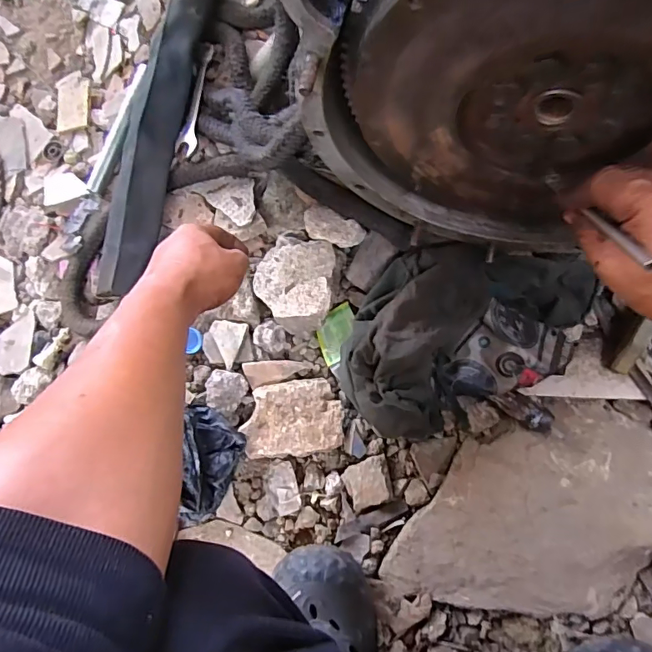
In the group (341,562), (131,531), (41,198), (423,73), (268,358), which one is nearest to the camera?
(131,531)

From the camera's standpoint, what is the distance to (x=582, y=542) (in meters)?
0.504

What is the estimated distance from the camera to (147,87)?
0.580 metres

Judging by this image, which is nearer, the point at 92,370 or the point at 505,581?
the point at 92,370

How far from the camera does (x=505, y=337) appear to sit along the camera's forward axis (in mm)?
511

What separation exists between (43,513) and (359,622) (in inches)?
16.82

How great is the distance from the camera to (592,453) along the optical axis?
0.521 m

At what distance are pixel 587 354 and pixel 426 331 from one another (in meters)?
0.215

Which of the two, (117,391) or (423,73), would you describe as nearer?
(117,391)

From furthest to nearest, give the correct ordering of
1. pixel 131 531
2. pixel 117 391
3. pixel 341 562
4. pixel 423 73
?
pixel 341 562, pixel 423 73, pixel 117 391, pixel 131 531

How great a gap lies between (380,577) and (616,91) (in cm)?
50.7

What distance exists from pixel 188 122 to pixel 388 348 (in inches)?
15.25

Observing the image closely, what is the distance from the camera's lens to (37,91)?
0.676 metres

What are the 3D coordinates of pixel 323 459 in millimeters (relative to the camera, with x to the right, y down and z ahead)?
(-3, 162, 577)

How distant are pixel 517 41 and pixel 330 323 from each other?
37.5 centimetres

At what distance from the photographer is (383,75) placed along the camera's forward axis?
325 mm

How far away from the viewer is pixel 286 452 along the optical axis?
1.824 ft

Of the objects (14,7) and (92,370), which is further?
(14,7)

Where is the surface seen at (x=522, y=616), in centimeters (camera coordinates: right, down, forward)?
(21.0, 31.1, 51.1)

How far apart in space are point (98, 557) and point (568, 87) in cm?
37.3

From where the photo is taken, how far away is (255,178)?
607mm

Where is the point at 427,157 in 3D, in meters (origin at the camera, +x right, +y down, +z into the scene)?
(0.085, -0.142, 0.403)

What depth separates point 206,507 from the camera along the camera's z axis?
0.564 m
